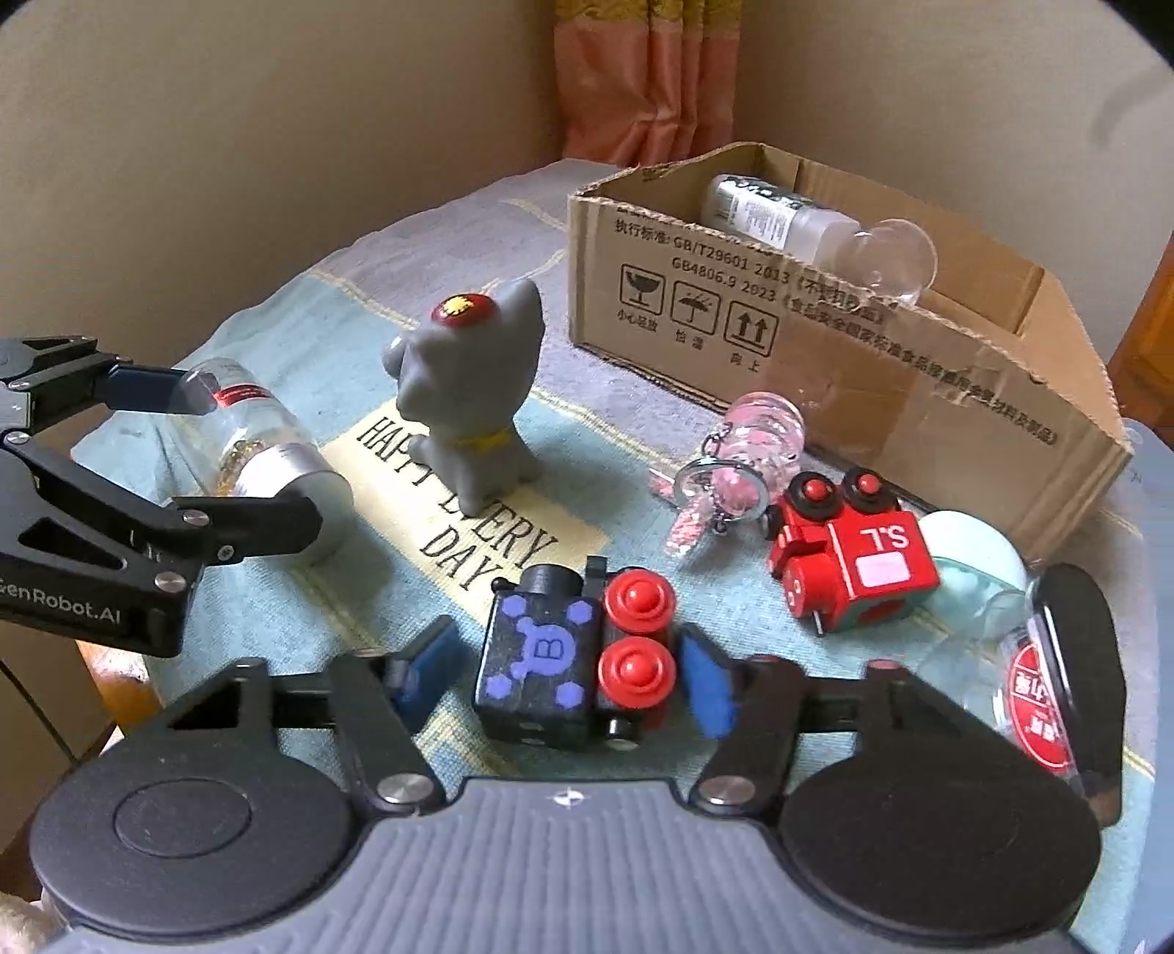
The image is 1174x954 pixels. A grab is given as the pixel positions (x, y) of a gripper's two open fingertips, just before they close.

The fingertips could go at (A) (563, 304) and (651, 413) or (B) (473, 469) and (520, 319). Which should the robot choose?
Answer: B

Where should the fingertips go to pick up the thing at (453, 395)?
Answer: [[362, 406], [574, 377]]

